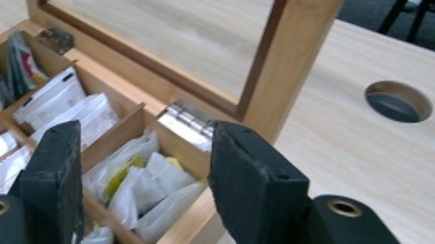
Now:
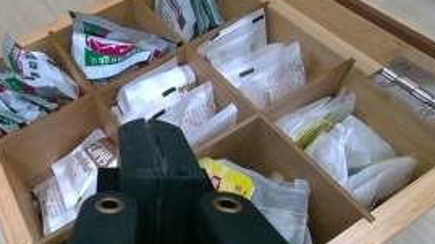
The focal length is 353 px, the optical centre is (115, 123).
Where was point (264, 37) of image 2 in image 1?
[81, 91]
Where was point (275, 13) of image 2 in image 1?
[82, 69]
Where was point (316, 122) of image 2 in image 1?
[121, 166]
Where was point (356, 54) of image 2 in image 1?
[146, 98]
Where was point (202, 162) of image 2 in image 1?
hidden
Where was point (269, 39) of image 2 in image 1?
[87, 92]
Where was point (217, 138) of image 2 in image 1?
hidden
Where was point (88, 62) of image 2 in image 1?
out of view
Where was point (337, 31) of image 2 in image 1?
[131, 79]
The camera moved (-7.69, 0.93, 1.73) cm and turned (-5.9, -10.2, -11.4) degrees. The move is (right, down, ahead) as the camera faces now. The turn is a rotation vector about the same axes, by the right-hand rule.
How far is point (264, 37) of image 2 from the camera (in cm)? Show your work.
Match in image 1: (81, 91)
Lens distortion: small
With the camera's turn undone = (81, 91) rotated by (5.9, 10.2, 11.4) degrees = (154, 54)
Disparity in x = 154 - 264 = -110 px
Pixels from centre = 154 - 115 = 39 px
Depth = (focal length · move right - pixels from centre · move ahead) / disparity = (353 · (-7.69) - 39 · 1.73) / (-110) = (-2714.57 - 67.47) / (-110) = -2782.04 / (-110) = 25.3 cm
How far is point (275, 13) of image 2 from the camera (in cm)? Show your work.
Match in image 1: (82, 69)
Lens distortion: small
With the camera's turn undone = (82, 69) rotated by (5.9, 10.2, 11.4) degrees = (160, 32)
Disparity in x = 160 - 275 = -115 px
Pixels from centre = 160 - 115 = 45 px
Depth = (focal length · move right - pixels from centre · move ahead) / disparity = (353 · (-7.69) - 45 · 1.73) / (-115) = (-2714.57 - 77.85) / (-115) = -2792.42 / (-115) = 24.3 cm
